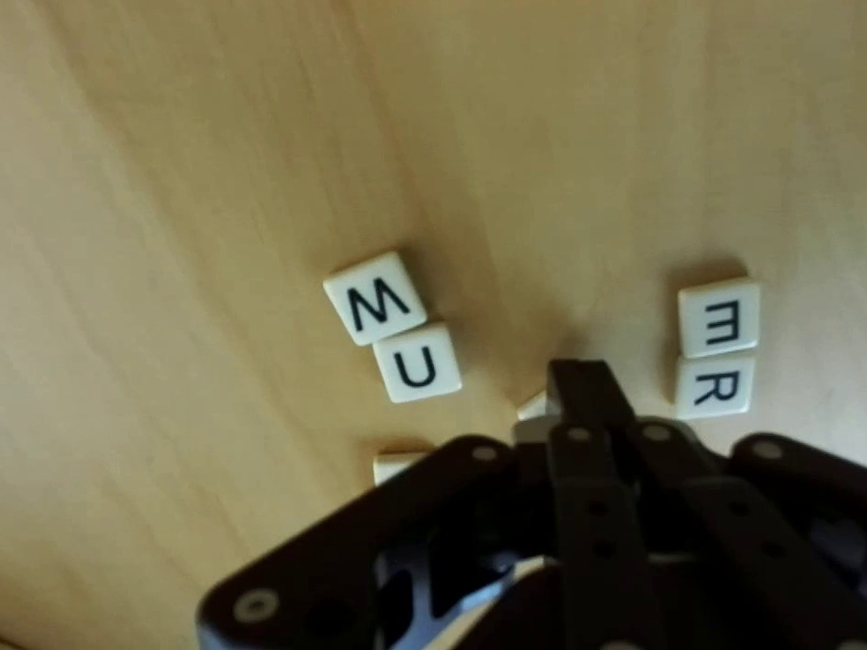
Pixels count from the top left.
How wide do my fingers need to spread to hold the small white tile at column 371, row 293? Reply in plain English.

Around 1.8 centimeters across.

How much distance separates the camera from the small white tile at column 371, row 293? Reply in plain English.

It's about 15.5 centimeters away.

